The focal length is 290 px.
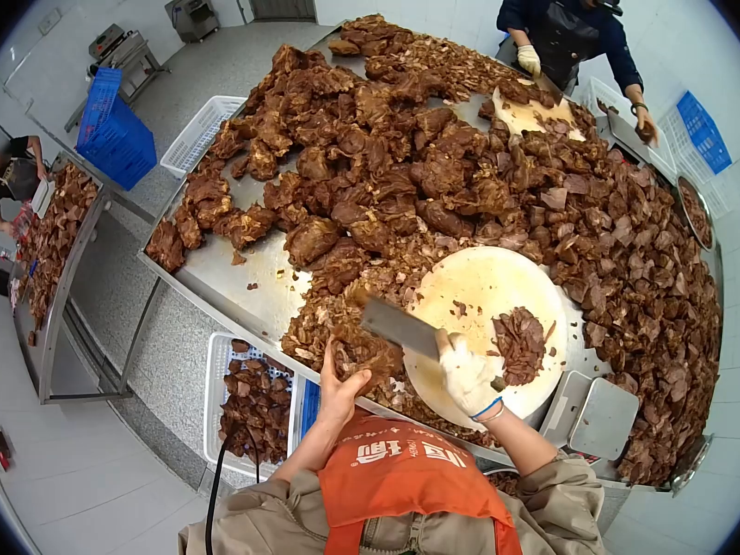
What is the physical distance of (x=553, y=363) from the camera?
0.583 metres

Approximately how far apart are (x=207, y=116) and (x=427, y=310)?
1908 millimetres

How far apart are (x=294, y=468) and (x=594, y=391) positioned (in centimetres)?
61.7

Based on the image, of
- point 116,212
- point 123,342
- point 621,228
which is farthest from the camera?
point 116,212

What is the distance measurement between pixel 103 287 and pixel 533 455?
2.700 metres

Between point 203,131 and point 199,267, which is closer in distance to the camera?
point 199,267

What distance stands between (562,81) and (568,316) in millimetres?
941

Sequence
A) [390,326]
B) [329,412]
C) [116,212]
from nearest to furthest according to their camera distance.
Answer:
[329,412], [390,326], [116,212]

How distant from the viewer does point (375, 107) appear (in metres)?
0.681

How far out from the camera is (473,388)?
15.77 inches

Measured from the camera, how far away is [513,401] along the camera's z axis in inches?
22.46

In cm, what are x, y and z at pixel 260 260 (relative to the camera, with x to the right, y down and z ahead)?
(-28.0, -4.4, 69.5)

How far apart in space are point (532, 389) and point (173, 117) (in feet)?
10.637

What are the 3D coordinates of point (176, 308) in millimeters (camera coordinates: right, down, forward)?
(-1251, 193, 1537)

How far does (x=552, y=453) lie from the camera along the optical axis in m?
0.304

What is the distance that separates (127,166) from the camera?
153.8 cm

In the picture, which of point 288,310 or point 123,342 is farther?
point 123,342

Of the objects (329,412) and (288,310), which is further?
(288,310)

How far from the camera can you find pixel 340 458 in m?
0.340

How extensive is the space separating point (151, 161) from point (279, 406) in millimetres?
2502

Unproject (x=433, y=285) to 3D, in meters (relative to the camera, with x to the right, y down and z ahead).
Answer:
(0.145, 0.018, 0.644)

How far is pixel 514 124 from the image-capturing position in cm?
75.2

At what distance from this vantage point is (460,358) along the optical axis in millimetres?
419
